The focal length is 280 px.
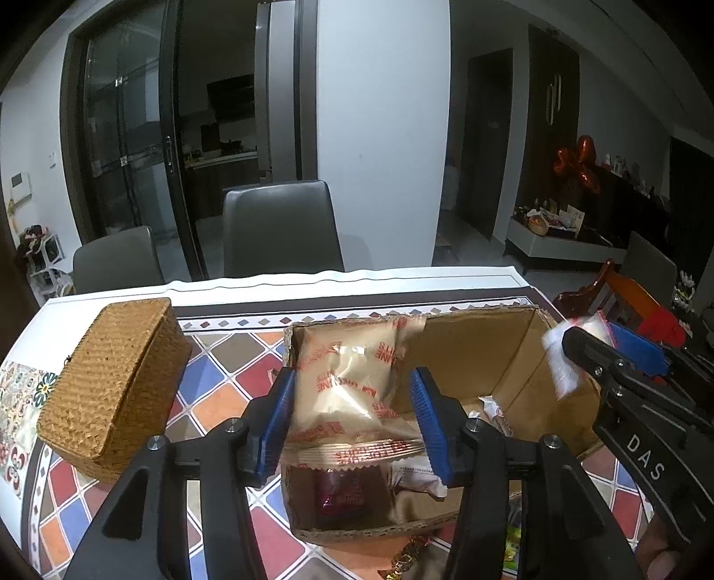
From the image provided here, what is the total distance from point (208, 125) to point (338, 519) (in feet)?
12.75

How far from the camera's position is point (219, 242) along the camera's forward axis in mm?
2521

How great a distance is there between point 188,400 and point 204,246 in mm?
2618

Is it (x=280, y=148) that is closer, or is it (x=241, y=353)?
(x=241, y=353)

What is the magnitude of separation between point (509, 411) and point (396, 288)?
1.025ft

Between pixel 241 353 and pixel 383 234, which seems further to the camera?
pixel 383 234

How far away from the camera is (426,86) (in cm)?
90.0

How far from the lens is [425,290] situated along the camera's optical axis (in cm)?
51.6

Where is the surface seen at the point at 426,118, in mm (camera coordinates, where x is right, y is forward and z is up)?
(327, 997, 830)

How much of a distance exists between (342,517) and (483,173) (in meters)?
3.21

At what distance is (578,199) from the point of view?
1.81 m

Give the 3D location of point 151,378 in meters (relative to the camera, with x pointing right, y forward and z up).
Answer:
(-0.241, 0.254, -0.090)

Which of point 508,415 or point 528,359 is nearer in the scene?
point 528,359

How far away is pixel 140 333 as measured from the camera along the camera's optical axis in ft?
0.88

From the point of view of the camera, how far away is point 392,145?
3.511 ft

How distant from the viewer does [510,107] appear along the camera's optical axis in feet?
5.76

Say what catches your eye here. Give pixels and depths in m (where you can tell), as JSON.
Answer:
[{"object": "open cardboard box", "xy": [482, 348], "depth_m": 0.242}, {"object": "tan biscuit packet", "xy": [348, 384]}, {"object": "patterned tablecloth", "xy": [214, 384], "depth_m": 0.328}, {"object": "woven wicker box", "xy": [116, 379]}]

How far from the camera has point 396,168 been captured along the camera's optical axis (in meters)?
1.14
